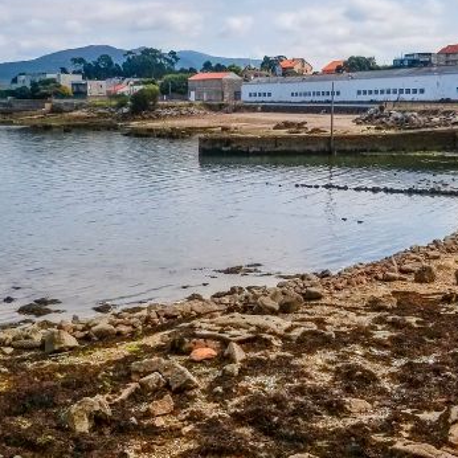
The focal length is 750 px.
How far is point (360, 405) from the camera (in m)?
9.789
